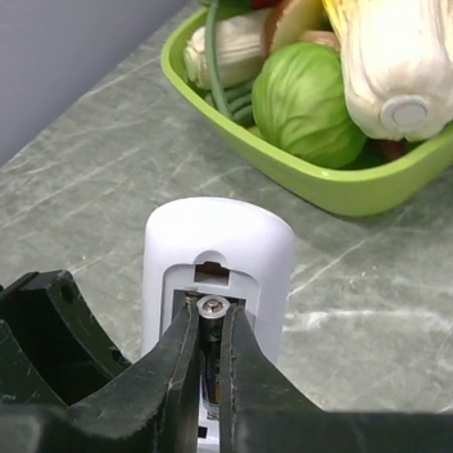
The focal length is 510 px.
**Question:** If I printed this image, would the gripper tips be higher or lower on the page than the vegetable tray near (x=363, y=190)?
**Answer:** lower

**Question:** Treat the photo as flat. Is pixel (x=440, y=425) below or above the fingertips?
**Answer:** below

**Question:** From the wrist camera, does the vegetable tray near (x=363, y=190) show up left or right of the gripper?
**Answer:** right

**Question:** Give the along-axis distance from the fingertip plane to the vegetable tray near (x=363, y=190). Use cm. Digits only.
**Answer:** 17.0

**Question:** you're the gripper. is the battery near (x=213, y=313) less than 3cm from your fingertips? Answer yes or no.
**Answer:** yes

